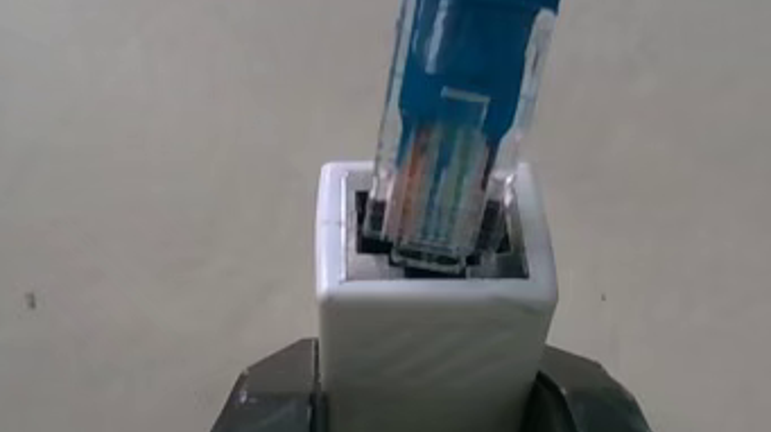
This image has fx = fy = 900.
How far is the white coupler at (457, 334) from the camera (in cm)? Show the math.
Actual span ≈ 2.0 cm
Opposite edges: (320, 333), (549, 336)
Apparent span = √((549 − 320)² + (336 − 333)²) = 229 px
Depth = focal length × actual span / apparent span = 900 × 2.0 / 229 = 7.9 cm
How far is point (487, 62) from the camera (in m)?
0.069
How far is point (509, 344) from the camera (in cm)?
7.9
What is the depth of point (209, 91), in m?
0.128
